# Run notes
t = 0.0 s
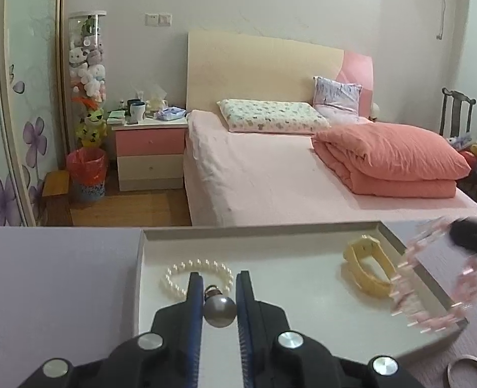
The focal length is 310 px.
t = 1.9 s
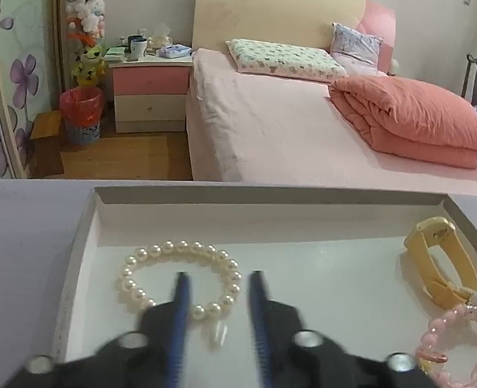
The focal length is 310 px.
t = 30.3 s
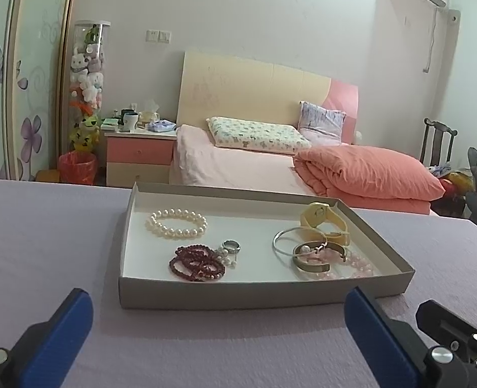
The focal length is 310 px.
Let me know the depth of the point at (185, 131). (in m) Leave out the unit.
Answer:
2.09
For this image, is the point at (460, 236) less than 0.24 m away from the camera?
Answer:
no
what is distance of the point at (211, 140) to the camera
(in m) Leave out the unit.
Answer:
1.99
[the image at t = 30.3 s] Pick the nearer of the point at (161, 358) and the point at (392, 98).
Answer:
point at (161, 358)
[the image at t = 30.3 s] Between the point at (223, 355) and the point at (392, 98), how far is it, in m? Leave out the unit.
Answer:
3.06
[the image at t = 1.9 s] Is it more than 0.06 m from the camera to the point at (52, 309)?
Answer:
yes
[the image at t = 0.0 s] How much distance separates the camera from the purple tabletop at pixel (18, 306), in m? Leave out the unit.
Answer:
0.25
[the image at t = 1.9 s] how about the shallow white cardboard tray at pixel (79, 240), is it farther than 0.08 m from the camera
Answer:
yes
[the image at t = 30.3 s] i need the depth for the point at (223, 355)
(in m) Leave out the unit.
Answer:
0.22
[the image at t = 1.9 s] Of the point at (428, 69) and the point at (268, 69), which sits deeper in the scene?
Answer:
point at (428, 69)
